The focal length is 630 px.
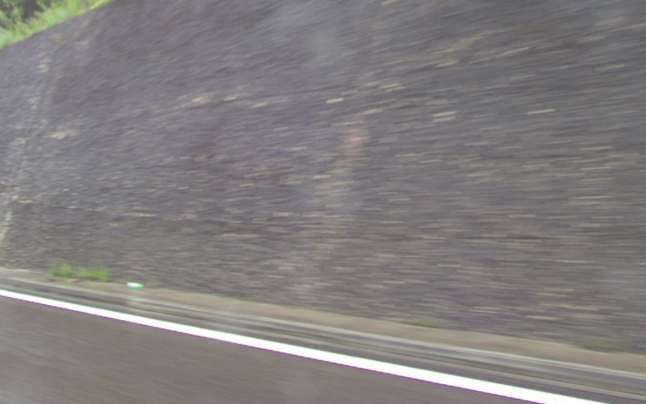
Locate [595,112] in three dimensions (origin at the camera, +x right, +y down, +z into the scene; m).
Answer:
(2.84, -0.91, 6.80)

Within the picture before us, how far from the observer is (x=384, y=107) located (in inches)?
333

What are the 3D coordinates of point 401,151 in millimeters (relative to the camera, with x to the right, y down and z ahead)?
(993, -623, 8116)

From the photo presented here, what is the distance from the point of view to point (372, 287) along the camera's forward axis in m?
7.75

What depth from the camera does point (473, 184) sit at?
24.3ft

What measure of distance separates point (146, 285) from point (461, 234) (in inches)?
224

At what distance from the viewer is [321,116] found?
9.06 meters

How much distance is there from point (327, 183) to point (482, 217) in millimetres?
2359

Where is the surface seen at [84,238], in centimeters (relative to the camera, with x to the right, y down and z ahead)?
(-475, 71, 1224)

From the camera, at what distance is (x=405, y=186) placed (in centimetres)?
793

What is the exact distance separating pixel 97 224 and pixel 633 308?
376 inches

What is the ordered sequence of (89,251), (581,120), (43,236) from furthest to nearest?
(43,236) → (89,251) → (581,120)

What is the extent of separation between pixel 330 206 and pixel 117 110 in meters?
6.52

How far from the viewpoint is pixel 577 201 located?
6.64 meters

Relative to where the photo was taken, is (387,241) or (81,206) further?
(81,206)

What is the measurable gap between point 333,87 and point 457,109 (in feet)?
6.62

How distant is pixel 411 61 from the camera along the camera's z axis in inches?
330

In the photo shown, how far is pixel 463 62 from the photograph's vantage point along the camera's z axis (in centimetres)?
786

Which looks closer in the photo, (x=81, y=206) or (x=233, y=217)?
(x=233, y=217)

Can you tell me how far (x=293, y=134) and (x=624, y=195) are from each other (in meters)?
4.56

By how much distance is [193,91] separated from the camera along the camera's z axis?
11.3 meters

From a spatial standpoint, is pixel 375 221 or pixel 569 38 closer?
pixel 569 38

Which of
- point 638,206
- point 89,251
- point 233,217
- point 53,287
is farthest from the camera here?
point 89,251
